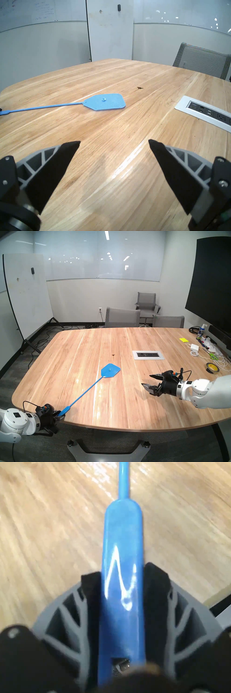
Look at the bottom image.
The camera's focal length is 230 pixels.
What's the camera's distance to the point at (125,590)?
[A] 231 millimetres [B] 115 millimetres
B
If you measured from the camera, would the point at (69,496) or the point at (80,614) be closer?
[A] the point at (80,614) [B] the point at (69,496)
A
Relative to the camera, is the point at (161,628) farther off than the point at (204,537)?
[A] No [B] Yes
A
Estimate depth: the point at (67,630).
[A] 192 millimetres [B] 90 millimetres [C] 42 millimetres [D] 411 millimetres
B
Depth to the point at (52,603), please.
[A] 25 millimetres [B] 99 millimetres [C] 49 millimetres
B
